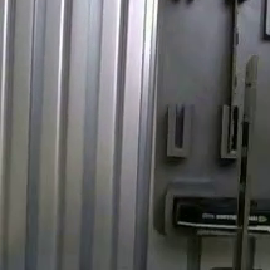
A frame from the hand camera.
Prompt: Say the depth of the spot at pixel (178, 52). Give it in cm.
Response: ~34.6 cm

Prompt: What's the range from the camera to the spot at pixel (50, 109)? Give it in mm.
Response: ~362 mm

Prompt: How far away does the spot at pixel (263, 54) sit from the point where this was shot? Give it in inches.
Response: ~13.4 in

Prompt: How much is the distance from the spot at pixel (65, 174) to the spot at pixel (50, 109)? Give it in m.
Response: ~0.048 m

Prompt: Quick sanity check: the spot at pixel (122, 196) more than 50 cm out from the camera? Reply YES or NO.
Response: NO

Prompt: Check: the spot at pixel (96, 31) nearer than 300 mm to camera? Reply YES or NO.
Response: NO

